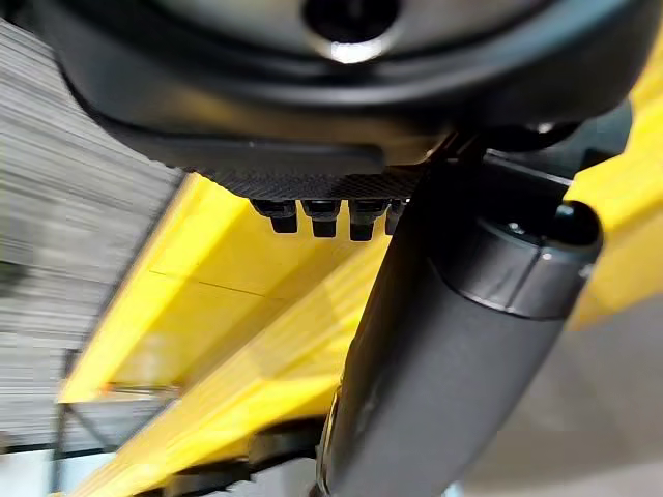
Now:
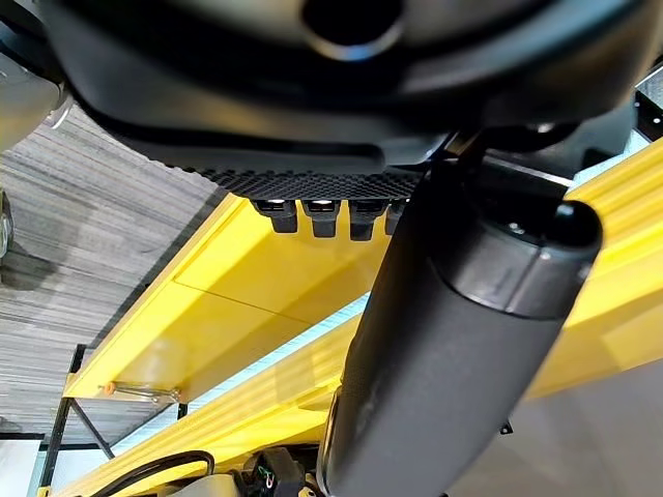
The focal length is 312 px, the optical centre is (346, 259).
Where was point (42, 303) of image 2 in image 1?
[20, 310]
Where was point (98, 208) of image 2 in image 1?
[60, 202]
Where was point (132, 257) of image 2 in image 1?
[103, 251]
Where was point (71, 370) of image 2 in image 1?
[63, 376]
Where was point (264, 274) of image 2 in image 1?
[246, 255]
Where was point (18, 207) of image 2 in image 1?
out of view
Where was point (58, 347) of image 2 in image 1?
[45, 354]
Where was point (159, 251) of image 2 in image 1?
[129, 242]
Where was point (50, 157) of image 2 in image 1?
[1, 152]
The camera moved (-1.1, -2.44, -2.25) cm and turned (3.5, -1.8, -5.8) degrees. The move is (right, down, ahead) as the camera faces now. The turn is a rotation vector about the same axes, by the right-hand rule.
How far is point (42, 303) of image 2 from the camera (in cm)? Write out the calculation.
Match in image 1: (20, 310)
Lens distortion: small
Corrected for the turn = (20, 310) rotated by (-3.5, 1.8, 5.8) degrees = (33, 296)
Disparity in x = 33 − 42 = -9 px, too small to triangulate
Estimated depth ≈ 93.4 cm
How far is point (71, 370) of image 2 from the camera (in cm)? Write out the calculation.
Match in image 1: (63, 376)
Lens distortion: small
Corrected for the turn = (63, 376) rotated by (-3.5, 1.8, 5.8) degrees = (63, 366)
Disparity in x = 63 − 71 = -8 px, too small to triangulate
Estimated depth ≈ 113.0 cm
